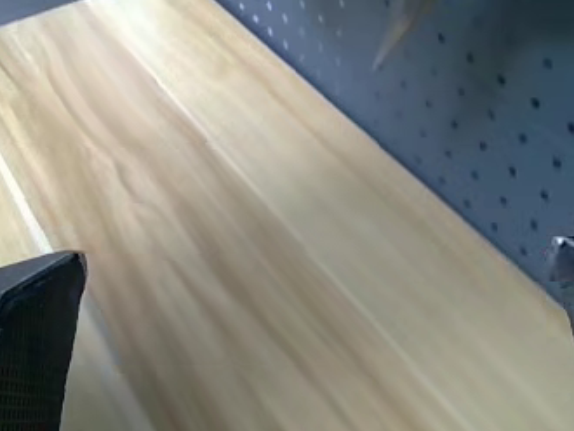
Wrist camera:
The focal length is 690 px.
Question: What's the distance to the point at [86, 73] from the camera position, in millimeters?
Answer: Approximately 586 mm.

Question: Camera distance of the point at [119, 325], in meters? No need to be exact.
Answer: Approximately 0.41 m.

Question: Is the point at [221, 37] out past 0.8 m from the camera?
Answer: No.

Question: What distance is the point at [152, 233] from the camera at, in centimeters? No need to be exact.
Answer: Approximately 46 cm.

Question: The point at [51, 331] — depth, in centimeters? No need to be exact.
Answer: Approximately 9 cm.

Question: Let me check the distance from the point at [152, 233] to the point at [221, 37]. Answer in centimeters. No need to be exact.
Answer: Approximately 23 cm.

